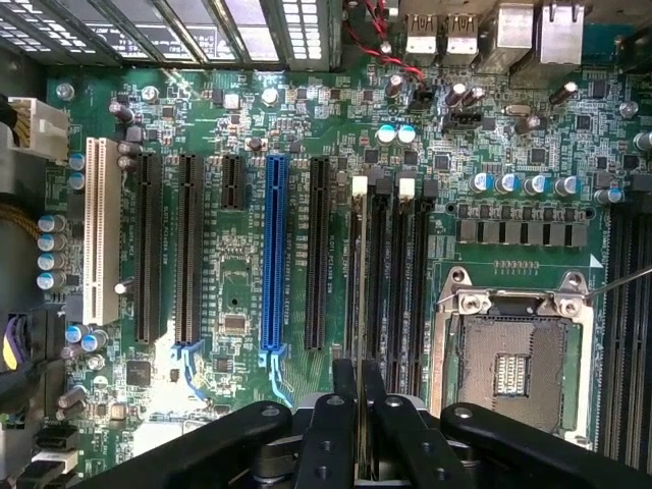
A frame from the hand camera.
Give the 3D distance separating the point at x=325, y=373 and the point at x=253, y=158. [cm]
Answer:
11.0 cm.
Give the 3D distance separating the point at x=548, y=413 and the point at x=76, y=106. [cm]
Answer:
27.4 cm.
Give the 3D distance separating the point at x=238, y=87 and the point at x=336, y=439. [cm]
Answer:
16.5 cm.
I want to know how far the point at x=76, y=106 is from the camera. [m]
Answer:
0.194 m.
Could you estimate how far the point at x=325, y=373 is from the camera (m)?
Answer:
0.196 m.
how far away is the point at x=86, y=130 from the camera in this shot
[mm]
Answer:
194 mm.
